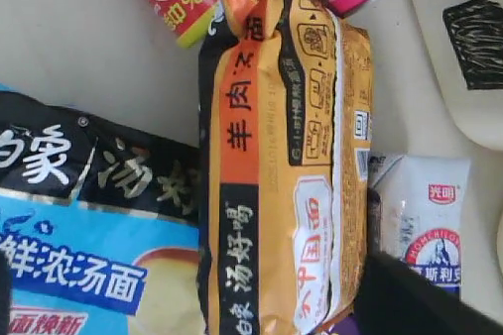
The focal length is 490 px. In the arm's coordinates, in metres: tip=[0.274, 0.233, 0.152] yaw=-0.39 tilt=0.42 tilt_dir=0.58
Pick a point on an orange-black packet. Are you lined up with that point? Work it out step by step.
Orange-black packet: at (285, 165)
Where the gripper would land: (130, 219)
Offset right in the picture ≈ 0.050 m
Offset up in the picture ≈ 0.027 m
Picture right, in the arm's axes = (cos(yaw), sin(yaw)) = (cos(-0.39), sin(-0.39)) = (0.925, -0.380)
Picture up, in the arm's axes = (-sin(yaw), cos(yaw)) = (0.380, 0.925)
Move = offset right × picture right + offset up × picture up = 0.050 × (0.925, -0.380) + 0.027 × (0.380, 0.925) = (0.057, 0.006) m
Goal = tip + move = (0.274, 0.233) + (0.057, 0.006) = (0.331, 0.239) m
Distance to move = √(0.057² + 0.006²) = 0.057 m
Lined up (within 0.02 m)? 0.057 ≥ 0.02, so no
